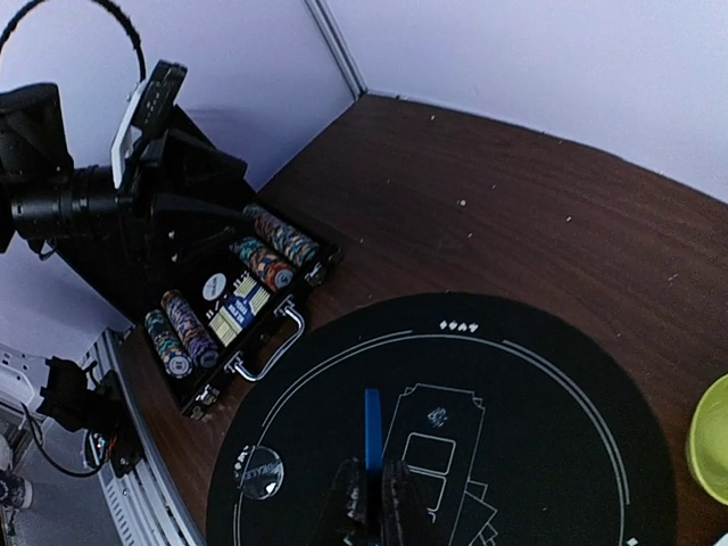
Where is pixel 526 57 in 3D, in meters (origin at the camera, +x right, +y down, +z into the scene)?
(0.214, -0.290, 0.443)

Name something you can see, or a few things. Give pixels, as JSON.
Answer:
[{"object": "disc", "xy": [372, 428]}]

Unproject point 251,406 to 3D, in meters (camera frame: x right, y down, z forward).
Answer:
(-0.139, 0.162, 0.425)

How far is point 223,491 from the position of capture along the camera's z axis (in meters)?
0.372

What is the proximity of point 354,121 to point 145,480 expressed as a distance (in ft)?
2.292

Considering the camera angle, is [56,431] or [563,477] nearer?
[563,477]

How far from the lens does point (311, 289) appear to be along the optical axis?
1.613 ft

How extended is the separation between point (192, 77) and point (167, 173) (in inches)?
14.79

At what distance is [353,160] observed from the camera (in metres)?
0.625

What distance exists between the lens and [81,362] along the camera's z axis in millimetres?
619

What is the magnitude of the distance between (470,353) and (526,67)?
392 mm

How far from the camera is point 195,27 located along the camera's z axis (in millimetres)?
514

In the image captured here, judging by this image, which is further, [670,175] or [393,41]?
[393,41]

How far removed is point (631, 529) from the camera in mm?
219

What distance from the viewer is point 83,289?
58.4 cm

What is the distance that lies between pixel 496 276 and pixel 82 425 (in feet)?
1.947

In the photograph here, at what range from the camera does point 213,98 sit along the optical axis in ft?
1.966

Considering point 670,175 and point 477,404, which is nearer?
point 477,404
